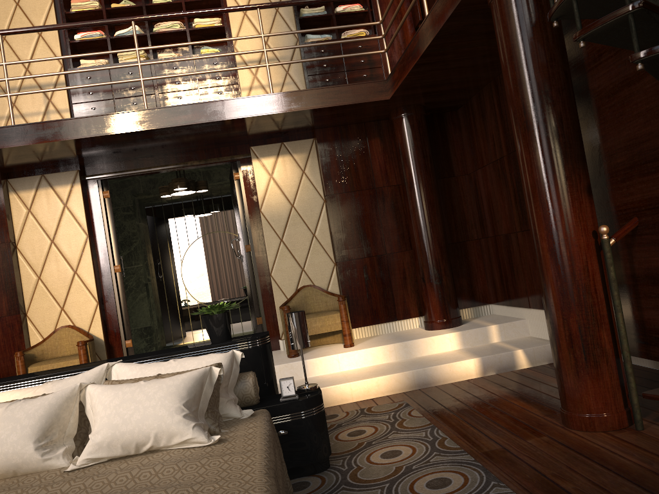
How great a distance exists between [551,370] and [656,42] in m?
2.45

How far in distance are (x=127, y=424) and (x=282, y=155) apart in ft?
11.4

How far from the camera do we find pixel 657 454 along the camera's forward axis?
89.9 inches

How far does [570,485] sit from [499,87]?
3148 mm

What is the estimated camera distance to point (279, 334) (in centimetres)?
514

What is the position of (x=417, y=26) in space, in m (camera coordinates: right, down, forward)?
(0.84, -2.09, 5.42)

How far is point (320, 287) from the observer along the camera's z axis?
5.17 m

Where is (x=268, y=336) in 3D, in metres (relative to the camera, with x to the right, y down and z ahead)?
(-0.32, 0.47, 2.98)

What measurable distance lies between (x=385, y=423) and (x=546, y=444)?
3.21 ft

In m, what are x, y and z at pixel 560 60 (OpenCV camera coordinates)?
(1.09, -0.88, 2.70)

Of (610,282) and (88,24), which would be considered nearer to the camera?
(610,282)

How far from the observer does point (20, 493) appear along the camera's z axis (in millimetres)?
1842

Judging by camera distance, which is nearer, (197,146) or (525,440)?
(525,440)

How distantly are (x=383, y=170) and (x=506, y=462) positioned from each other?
3206 millimetres

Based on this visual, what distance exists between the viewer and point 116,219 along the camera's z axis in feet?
21.4

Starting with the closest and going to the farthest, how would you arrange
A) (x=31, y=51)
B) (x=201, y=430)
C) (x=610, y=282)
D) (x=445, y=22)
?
(x=201, y=430) < (x=610, y=282) < (x=445, y=22) < (x=31, y=51)

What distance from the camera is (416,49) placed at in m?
3.78

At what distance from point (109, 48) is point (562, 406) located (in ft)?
15.4

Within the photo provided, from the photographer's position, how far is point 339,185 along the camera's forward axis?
16.9ft

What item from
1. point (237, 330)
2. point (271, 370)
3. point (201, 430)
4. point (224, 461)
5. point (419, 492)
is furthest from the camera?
point (237, 330)

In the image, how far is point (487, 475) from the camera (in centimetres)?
233

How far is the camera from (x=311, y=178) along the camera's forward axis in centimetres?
522

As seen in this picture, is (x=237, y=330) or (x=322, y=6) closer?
(x=322, y=6)
